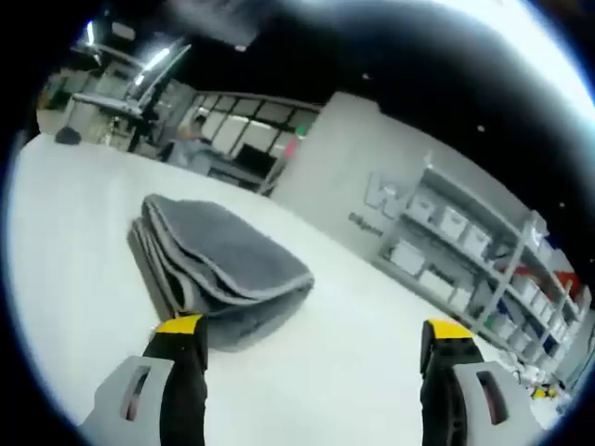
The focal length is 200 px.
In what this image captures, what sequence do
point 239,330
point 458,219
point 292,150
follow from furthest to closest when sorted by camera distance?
point 292,150, point 458,219, point 239,330

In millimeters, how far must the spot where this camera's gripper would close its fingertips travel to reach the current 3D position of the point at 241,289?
63

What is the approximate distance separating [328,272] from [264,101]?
473.2 cm

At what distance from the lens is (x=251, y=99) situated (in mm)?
3919

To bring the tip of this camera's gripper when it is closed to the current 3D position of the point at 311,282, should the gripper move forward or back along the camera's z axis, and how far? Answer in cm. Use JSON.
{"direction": "forward", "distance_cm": 10.9}

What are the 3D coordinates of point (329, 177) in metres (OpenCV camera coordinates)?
(0.276, -0.760, 2.720)

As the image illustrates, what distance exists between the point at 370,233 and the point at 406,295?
191.9 centimetres

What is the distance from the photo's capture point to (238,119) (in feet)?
13.23

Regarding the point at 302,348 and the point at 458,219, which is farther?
the point at 458,219

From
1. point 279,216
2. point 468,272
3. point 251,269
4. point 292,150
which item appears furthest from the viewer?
point 292,150

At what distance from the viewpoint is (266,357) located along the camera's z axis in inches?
5.59

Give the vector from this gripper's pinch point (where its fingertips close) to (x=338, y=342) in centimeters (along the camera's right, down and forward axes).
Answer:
(2.4, 8.3, 8.9)

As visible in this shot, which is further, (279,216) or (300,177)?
(300,177)

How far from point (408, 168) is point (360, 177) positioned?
0.70 metres

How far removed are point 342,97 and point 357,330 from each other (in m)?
3.33

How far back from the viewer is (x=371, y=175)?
2536mm

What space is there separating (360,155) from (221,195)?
242.8cm

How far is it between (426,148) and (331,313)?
2852 millimetres

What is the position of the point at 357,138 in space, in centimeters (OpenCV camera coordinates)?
(68.6, -134.4, 258.3)

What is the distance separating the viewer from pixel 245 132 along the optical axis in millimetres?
3959

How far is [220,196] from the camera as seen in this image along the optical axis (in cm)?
56.5

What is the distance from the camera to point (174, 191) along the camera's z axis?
0.37 m

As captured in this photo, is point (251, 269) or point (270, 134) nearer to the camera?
point (251, 269)

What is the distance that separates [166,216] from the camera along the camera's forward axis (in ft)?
0.53

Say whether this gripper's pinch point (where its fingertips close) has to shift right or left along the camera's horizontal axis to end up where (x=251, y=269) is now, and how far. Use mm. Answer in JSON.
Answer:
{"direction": "left", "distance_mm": 63}

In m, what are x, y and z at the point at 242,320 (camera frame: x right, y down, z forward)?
(-0.055, 0.072, 0.143)

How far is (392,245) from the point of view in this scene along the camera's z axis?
2.19 metres
